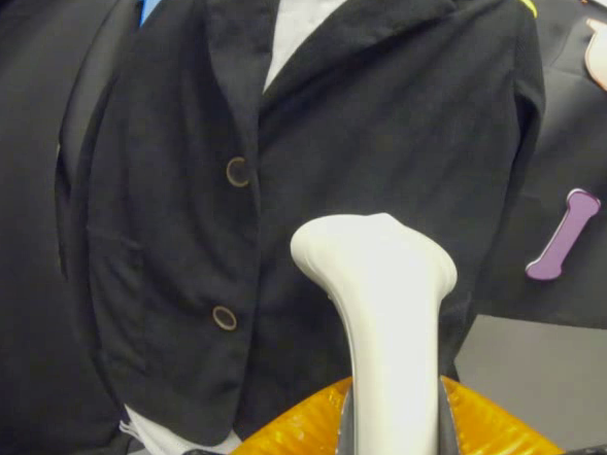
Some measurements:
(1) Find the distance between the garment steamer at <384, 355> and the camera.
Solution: about 11.8 centimetres
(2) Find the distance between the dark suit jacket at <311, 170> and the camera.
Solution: about 24.1 centimetres
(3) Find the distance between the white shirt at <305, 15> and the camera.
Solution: about 23.5 centimetres
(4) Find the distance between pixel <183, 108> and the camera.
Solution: about 25.0 centimetres
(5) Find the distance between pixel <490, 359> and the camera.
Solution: about 32.8 centimetres
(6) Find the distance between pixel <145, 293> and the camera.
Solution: about 27.7 centimetres
